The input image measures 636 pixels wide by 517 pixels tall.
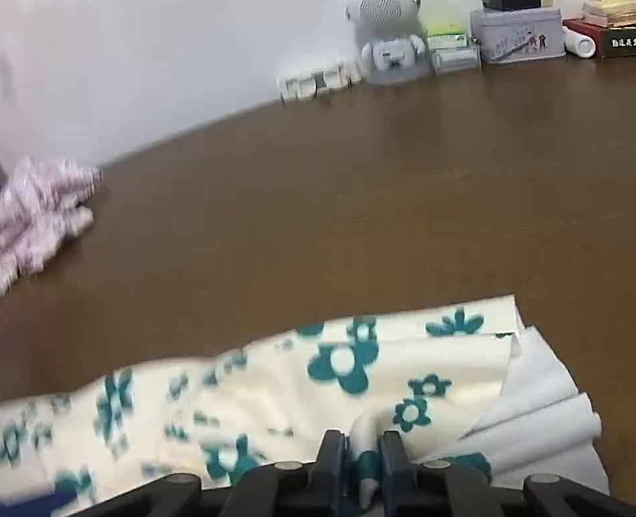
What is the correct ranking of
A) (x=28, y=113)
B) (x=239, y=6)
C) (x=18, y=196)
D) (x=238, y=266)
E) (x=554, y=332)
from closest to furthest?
(x=554, y=332), (x=238, y=266), (x=18, y=196), (x=239, y=6), (x=28, y=113)

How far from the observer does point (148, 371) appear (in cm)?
21.6

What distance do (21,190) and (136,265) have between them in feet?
0.959

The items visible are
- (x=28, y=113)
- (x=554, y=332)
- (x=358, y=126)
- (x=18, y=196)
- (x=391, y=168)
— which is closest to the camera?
(x=554, y=332)

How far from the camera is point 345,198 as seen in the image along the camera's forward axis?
34.6 centimetres

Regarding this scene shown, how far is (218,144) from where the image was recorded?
0.559 meters

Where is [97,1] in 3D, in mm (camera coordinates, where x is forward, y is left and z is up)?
(577, 310, 364)

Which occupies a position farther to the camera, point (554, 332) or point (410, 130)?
point (410, 130)

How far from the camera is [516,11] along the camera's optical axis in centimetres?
50.7

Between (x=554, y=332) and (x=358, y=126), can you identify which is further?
(x=358, y=126)

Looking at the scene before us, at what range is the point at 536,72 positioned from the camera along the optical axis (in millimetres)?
488

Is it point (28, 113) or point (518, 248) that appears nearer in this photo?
point (518, 248)

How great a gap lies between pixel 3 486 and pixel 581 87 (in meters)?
0.548

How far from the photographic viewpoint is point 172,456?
0.508ft

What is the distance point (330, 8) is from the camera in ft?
1.929

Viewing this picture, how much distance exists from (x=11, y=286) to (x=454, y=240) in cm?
42.3

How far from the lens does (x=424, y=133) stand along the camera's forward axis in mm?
405

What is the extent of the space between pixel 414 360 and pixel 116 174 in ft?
1.848

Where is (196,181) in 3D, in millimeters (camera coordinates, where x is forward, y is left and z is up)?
(473, 118, 77)

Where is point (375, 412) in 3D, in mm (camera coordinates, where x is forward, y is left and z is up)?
(139, -17, -45)

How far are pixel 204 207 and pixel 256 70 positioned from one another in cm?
30.9

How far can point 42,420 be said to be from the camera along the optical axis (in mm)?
223

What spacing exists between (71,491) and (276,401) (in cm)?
9.1
